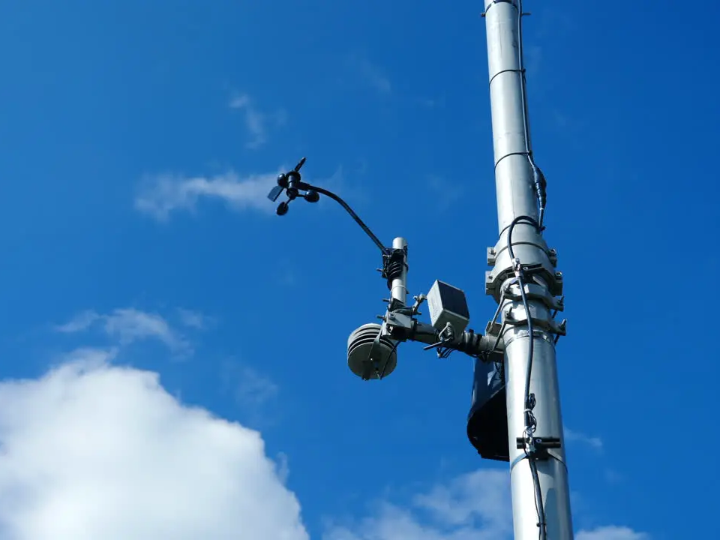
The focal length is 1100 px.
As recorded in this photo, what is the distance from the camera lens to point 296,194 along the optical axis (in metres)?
11.1

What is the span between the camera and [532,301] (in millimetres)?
8913

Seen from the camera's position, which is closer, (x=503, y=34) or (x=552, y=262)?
(x=552, y=262)

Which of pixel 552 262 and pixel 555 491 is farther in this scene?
pixel 552 262

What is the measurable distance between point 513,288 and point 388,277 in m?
1.78

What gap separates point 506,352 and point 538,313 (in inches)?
15.9

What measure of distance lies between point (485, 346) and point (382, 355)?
3.47 feet

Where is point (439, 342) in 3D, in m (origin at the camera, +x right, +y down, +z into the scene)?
(0.67, 0.60, 9.20)

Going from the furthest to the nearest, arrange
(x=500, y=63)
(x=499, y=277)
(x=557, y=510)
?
(x=500, y=63) → (x=499, y=277) → (x=557, y=510)

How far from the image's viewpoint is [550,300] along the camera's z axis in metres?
8.99

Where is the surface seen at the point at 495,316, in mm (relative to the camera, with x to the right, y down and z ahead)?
(1114, 386, 9079)

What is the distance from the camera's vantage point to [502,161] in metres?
10.1

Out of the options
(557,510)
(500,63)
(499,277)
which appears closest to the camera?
(557,510)

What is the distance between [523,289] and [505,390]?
0.84 m

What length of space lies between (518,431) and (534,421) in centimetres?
16

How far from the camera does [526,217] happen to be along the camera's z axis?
9467 millimetres

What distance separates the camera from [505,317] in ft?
29.1

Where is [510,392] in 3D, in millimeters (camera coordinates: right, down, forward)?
(1153, 941, 8461)

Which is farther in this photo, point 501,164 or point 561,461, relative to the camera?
point 501,164

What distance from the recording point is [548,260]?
936 centimetres

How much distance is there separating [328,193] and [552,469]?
13.9ft

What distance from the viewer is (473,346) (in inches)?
359

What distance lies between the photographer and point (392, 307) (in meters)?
9.72
